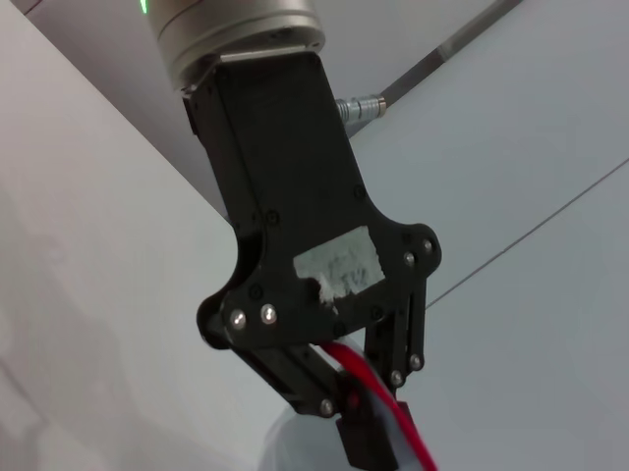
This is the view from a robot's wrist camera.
Given the spot at pixel (464, 380) and the spot at pixel (390, 83), return the one farther from the camera. Answer: the spot at pixel (390, 83)
From the spot at pixel (379, 278), how far is the spot at pixel (114, 219)? A rough figure will do. Answer: 342 millimeters
Can you tell me whether the spot at pixel (178, 139) or the spot at pixel (114, 219) is closer to the camera? Answer: the spot at pixel (114, 219)
At what distance from the camera does the spot at pixel (379, 278) appear? A rough figure will do. Answer: 213 millimeters
Please verify whether the lens is less than 400 millimeters from the spot at pixel (250, 258). Answer: yes
